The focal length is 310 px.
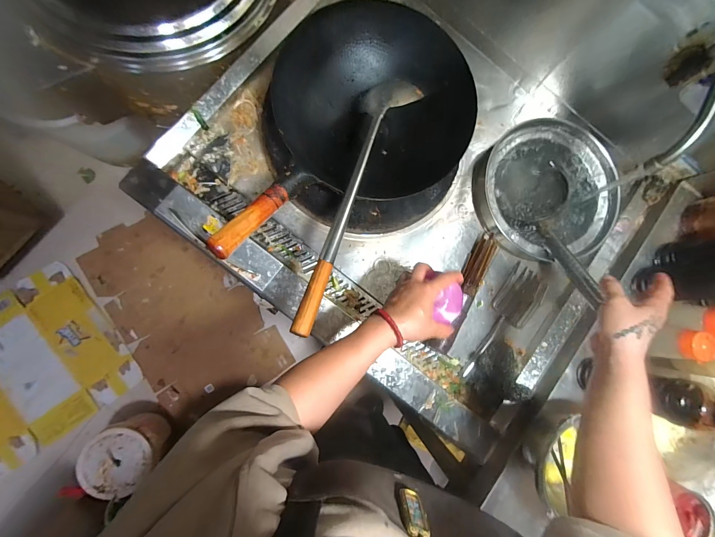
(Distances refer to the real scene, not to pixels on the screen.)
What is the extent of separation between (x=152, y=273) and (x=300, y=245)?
1.083m

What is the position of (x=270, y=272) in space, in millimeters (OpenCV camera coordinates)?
(-167, 8, 591)

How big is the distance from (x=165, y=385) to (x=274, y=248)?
1.142m

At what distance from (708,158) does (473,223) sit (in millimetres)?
498

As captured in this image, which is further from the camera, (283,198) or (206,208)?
(206,208)

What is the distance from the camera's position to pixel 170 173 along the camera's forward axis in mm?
611

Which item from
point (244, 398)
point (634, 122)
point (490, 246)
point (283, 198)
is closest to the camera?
point (244, 398)

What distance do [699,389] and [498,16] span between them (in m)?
0.770

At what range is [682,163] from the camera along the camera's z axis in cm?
68.0

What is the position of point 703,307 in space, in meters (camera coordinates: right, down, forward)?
(0.605, 0.068, 0.537)

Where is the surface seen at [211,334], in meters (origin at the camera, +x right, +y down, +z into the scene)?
(-0.665, 0.303, 1.399)

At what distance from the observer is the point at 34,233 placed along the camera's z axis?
1.313 meters

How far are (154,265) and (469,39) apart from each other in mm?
1439

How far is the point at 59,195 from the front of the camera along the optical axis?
53.59 inches

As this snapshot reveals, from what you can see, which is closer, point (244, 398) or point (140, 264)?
point (244, 398)

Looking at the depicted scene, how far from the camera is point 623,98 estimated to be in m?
0.759

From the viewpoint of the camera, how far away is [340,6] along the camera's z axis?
1.857 feet

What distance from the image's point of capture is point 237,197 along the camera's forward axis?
64.2cm

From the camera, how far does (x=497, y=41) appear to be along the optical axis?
0.701m

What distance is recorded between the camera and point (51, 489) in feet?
4.532

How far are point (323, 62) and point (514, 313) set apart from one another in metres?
0.654

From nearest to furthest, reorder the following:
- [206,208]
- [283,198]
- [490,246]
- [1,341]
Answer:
1. [283,198]
2. [206,208]
3. [490,246]
4. [1,341]
